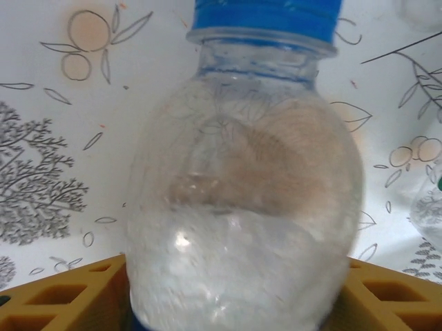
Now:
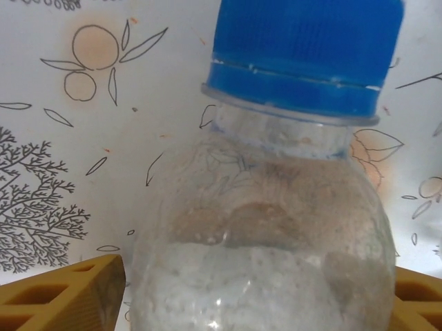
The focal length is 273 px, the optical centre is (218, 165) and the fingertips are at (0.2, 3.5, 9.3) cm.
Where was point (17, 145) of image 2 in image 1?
[21, 123]
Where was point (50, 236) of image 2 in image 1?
[52, 209]
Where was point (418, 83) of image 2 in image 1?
[380, 58]
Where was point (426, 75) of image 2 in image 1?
[387, 51]
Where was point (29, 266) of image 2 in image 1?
[33, 239]
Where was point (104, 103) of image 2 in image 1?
[98, 82]
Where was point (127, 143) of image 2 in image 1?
[120, 119]
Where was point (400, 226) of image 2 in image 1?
[375, 194]
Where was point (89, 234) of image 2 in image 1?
[88, 207]
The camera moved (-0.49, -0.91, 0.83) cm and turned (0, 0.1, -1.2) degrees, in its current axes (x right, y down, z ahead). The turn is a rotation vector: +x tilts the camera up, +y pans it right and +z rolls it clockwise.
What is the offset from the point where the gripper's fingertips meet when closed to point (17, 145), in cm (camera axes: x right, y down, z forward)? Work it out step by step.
Match in image 1: (21, 123)
Lens distortion: small
Corrected for the turn = (21, 123) rotated by (0, -0.1, 1.2) degrees = (21, 119)
Shift in y = 119 - 145 = -26 px
Pixels from centre = 119 - 165 = -46 px
Depth = (focal length * move down - pixels from centre * move ahead) / shift = (273 * (-0.91) - (-46) * 0.83) / (-26) = (-248.43 - (-38.18)) / (-26) = -210.25 / (-26) = 8.1 cm
Right of the camera = (x - centre x) * depth / focal length = (17 - 218) * 8.1 / 273 = -6.0 cm
Down from the camera = (y - centre y) * depth / focal length = (145 - 165) * 8.1 / 273 = -0.6 cm
Offset = (right, down, depth) - fingertips = (-6.0, -0.6, 8.1) - (0.2, 3.5, 9.3) = (-6.2, -4.1, -1.2) cm
Between the fingers? no
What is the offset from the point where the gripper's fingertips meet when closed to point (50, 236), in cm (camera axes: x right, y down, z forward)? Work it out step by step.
Match in image 1: (52, 209)
Lens distortion: small
Corrected for the turn = (52, 209) rotated by (0, -0.1, 1.2) degrees = (50, 206)
Shift in y = 206 - 236 = -30 px
Pixels from centre = 206 - 165 = 41 px
Depth = (focal length * move down - pixels from centre * move ahead) / shift = (273 * (-0.91) - 41 * 0.83) / (-30) = (-248.43 - 34.03) / (-30) = -282.46 / (-30) = 9.4 cm
Right of the camera = (x - centre x) * depth / focal length = (50 - 218) * 9.4 / 273 = -5.8 cm
Down from the camera = (y - centre y) * depth / focal length = (236 - 165) * 9.4 / 273 = 2.4 cm
Offset = (right, down, depth) - fingertips = (-5.8, 2.4, 9.4) - (0.2, 3.5, 9.3) = (-6.0, -1.1, 0.1) cm
Between the fingers? no
